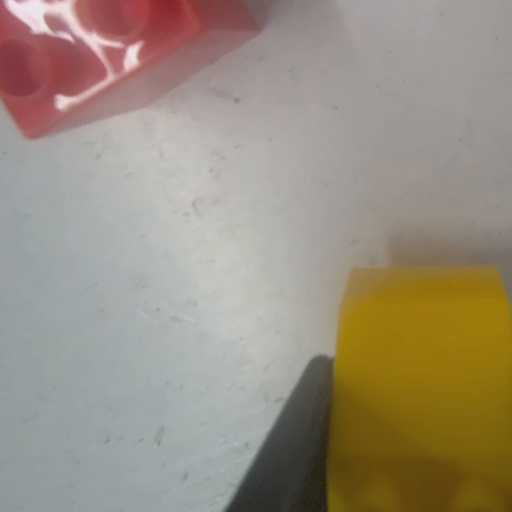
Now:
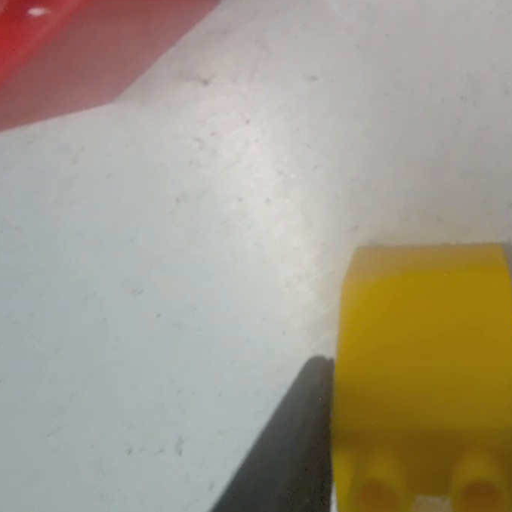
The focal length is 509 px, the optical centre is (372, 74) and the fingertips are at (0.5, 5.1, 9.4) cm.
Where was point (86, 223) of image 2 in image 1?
[100, 216]
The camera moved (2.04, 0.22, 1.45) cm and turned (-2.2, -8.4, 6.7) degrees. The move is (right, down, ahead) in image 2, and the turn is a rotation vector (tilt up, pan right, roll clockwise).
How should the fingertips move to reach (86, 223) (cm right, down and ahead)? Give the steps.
Same point in image 1: (100, 216)
Lens distortion: small
Corrected for the turn = (100, 216) rotated by (2.2, 8.4, -6.7) degrees = (207, 212)
Parallax in x = 207 - 86 = 121 px
Pixels from centre = 207 - 372 = -165 px
Depth = (focal length * move right - pixels from centre * move ahead) / parallax = (509 * 2.04 - (-165) * 1.45) / 121 = (1038.36 - (-239.25)) / 121 = 1277.61 / 121 = 10.6 cm
Right of the camera: about -6.0 cm
Down from the camera: about 2.9 cm
Offset = (right, down, depth) - fingertips = (-6.0, 2.9, 10.6) - (0.5, 5.1, 9.4) = (-6.5, -2.2, 1.2) cm
Is that point where the fingertips would close? no
